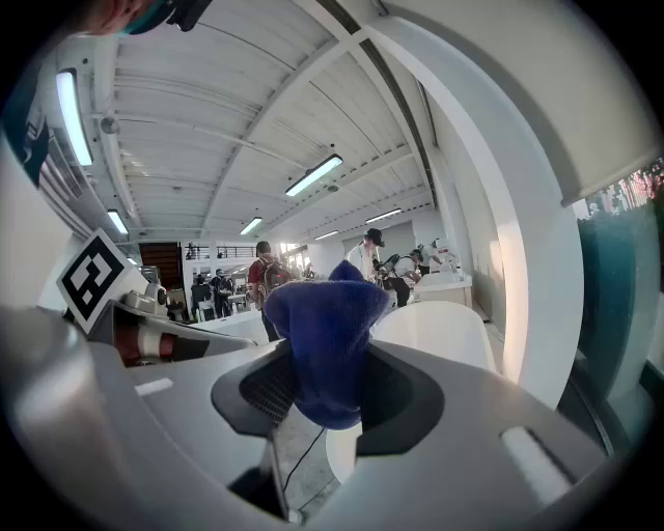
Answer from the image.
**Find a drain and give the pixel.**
Not in frame

**i need the depth for the cloth
(in centimetres)**
About 7 cm

**How far off is the surface at (396,152) from the surface at (258,268), in centimetres?**
About 278 cm

**Which object, the surface at (333,306) or the surface at (460,284), has more distance to the camera?**
The surface at (460,284)

